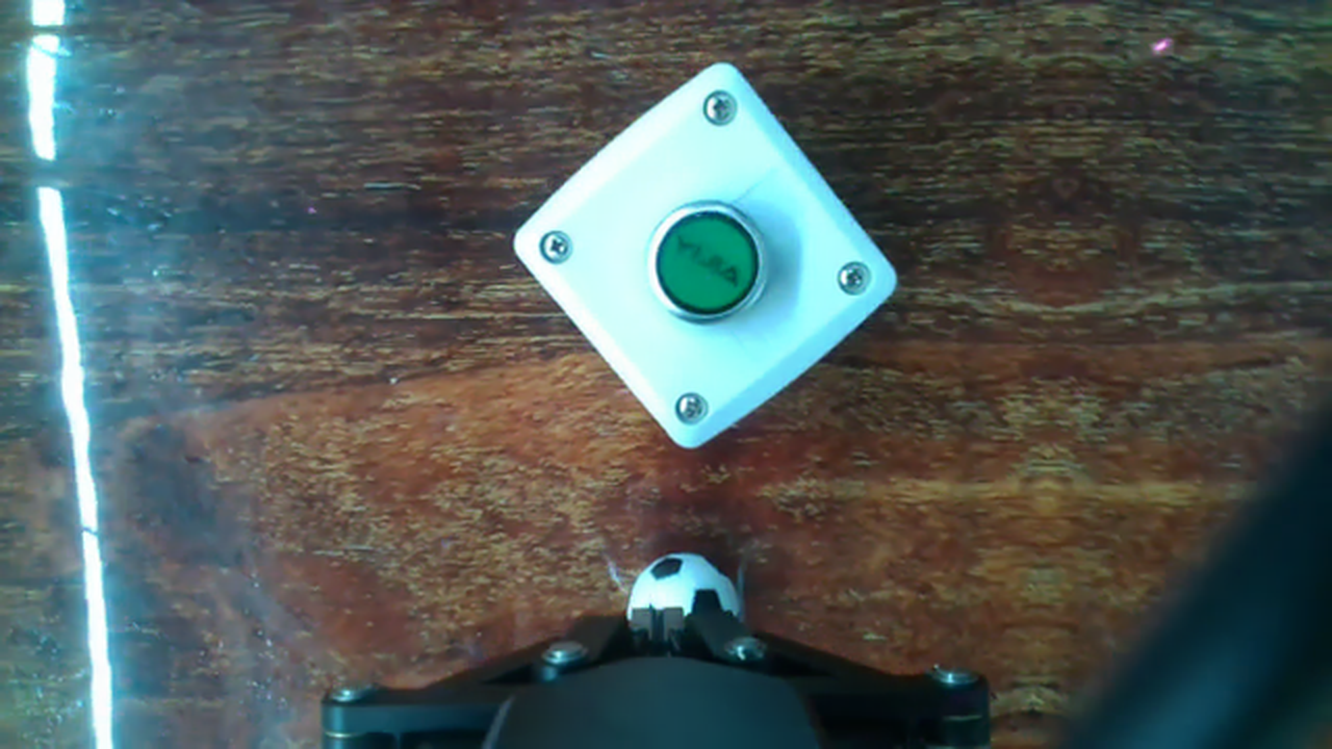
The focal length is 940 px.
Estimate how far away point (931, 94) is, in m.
0.295
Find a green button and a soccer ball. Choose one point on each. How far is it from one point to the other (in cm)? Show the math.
Green button: at (704, 263), depth ≈ 21.8 cm
Soccer ball: at (677, 575), depth ≈ 29.1 cm
Difference across the image ≈ 8.9 cm
Depth difference = 29.1 - 21.8 = 7.3 cm
Total distance = sqrt(difference across the image^2 + depth difference^2) = sqrt(8.9^2 + 7.3^2) = 11.5 cm
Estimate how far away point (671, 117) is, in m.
0.225
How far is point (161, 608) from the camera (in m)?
0.321
